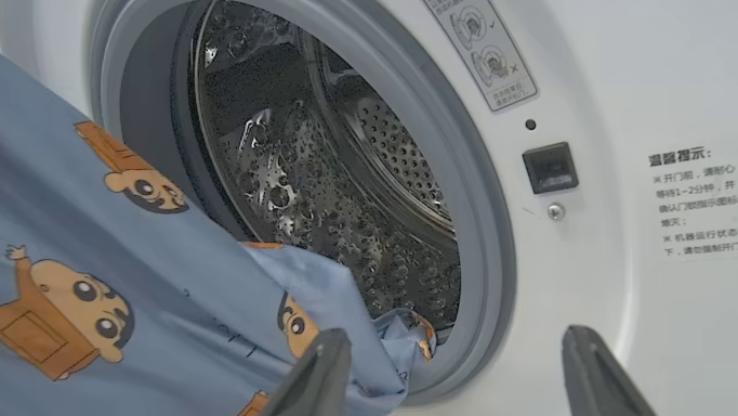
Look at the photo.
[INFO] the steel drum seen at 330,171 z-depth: 71.7 centimeters
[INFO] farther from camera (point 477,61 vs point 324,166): point 324,166
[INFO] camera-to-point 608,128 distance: 20.5 centimeters
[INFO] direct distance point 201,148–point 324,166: 22.2 centimeters
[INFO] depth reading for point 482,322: 31.8 centimeters
